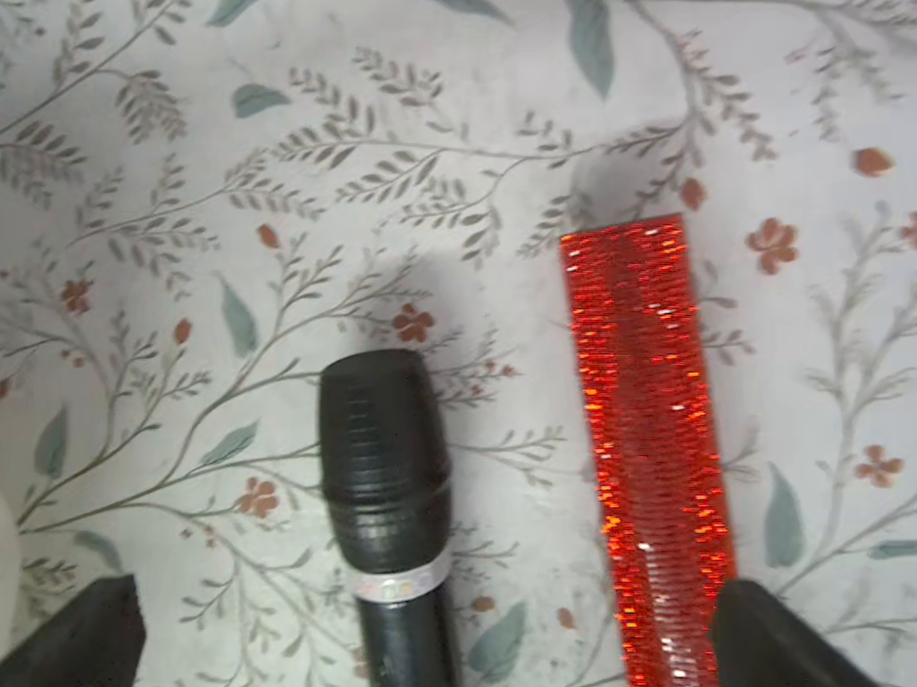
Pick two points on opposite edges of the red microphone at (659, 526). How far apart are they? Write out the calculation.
Real size ~ 3.7 cm
Edge pixels: (604, 535), (727, 517)
Apparent size = sqrt((727 - 604)**2 + (535 - 517)**2) = 124 px
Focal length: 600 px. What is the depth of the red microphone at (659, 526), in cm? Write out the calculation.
Depth = focal length * real size / apparent size = 600 * 3.7 / 124 = 17.9 cm
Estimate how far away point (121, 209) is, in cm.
23.8
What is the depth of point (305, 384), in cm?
23.3
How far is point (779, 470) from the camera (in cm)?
21.1
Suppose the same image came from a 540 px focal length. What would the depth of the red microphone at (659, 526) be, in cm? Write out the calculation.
Depth = focal length * real size / apparent size = 540 * 3.7 / 124 = 16.1 cm
